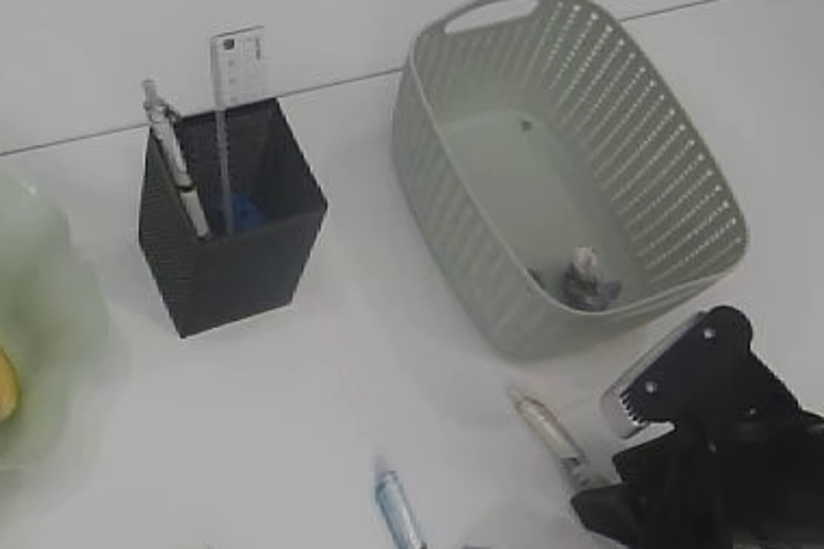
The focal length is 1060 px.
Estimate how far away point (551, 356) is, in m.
0.662
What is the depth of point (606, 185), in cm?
72.3
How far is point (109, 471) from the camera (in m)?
0.579
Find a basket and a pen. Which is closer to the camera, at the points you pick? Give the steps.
Basket: pixel (545, 144), depth ≈ 74.4 cm
Pen: pixel (391, 498), depth ≈ 59.7 cm
Compare the depths: 59.7 < 74.4
Closer: pen
